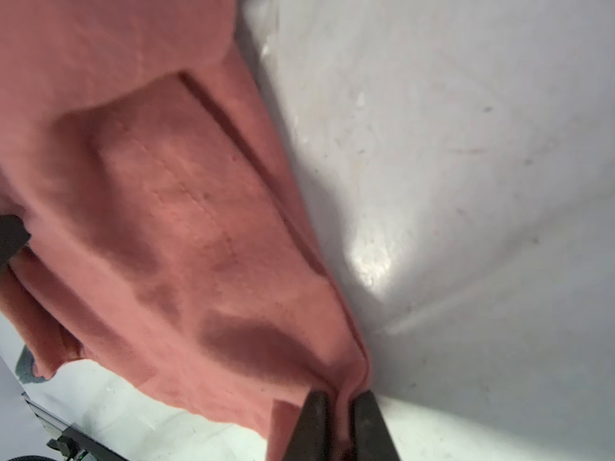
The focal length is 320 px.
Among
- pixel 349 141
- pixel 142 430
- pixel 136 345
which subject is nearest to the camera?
pixel 349 141

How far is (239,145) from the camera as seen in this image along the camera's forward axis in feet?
0.26

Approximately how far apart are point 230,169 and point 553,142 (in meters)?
0.07

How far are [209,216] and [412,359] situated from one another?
0.07 m

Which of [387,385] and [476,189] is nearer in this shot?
[476,189]

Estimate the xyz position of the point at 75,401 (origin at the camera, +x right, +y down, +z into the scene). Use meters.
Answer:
(-0.249, 0.174, 0.369)

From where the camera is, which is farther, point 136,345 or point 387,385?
point 136,345

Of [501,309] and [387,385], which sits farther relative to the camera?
[387,385]

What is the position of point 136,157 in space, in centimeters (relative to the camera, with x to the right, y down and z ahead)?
(-4.2, -1.7, 8.3)

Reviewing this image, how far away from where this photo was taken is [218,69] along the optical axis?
0.07 meters

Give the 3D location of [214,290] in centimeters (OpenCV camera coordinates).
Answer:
(-2.8, 1.8, 10.2)

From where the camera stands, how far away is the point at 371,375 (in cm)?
9.3

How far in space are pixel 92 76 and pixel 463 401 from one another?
4.41 inches

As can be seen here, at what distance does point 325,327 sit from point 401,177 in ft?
0.16

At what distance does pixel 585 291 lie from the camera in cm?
5.6

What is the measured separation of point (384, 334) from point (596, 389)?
4.8 centimetres

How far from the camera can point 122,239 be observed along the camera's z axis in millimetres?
103

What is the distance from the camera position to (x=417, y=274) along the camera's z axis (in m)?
0.07

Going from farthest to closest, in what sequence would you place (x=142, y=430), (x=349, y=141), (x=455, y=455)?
(x=142, y=430) → (x=455, y=455) → (x=349, y=141)

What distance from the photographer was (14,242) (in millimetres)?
194

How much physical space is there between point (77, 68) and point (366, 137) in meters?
0.06

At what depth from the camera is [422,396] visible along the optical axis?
90 mm

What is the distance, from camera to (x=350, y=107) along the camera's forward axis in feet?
0.22
